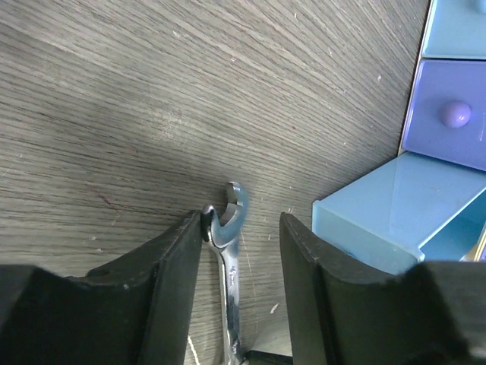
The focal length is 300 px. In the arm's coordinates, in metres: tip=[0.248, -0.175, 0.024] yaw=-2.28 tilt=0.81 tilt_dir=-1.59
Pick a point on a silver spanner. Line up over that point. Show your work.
Silver spanner: at (222, 239)
Spot straight below the gripper: (228, 211)
Offset right in the image ≈ -0.007 m
Offset up in the image ≈ -0.012 m
Image right, in the arm's axes = (cos(yaw), sin(yaw)) = (cos(-2.28), sin(-2.28)) = (-0.651, -0.759)
Image up, in the arm's axes = (-sin(yaw), cos(yaw)) = (0.759, -0.651)
Move = offset right × image right + offset up × image up = -0.007 × (-0.651, -0.759) + (-0.012) × (0.759, -0.651) = (-0.005, 0.013) m
Target = tip + move = (0.248, -0.175) + (-0.005, 0.013) = (0.243, -0.162) m
Length of the move = √((-0.005)² + 0.013²) = 0.014 m
Lined up to begin with (within 0.02 m)? 0.014 < 0.02, so yes
